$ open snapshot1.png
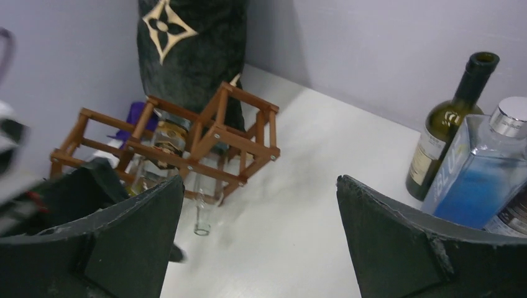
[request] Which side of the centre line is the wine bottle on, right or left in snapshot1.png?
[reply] right
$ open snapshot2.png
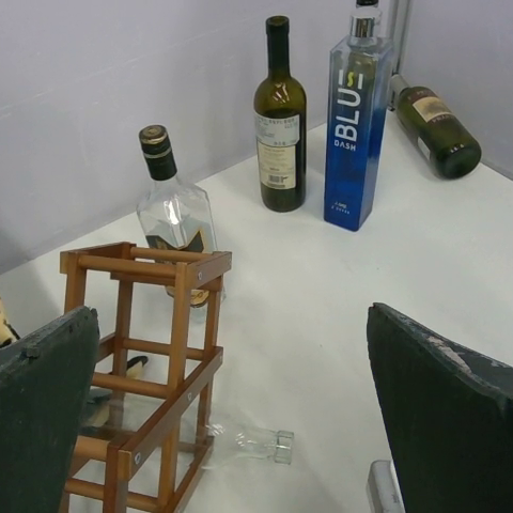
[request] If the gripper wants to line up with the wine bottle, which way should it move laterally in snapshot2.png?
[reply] left
